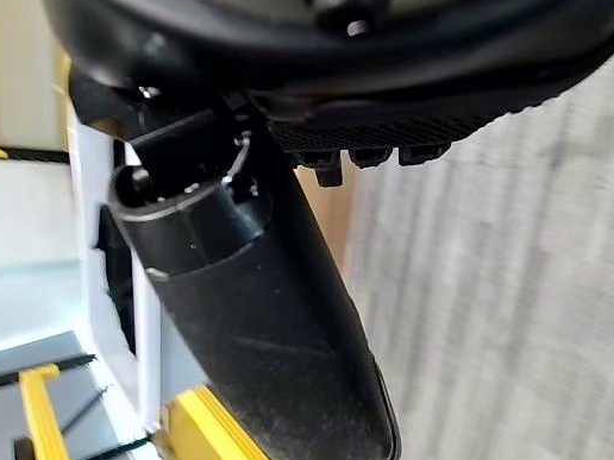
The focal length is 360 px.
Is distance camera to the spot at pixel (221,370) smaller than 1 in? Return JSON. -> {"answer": false}
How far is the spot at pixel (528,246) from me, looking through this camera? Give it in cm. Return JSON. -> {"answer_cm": 61.4}
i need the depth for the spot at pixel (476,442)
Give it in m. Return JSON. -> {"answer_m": 0.711}
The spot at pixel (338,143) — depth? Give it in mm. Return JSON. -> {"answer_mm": 75}
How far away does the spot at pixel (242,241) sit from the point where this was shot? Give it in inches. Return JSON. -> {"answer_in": 2.7}
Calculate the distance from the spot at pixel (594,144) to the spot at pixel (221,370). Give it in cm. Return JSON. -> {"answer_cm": 66.6}
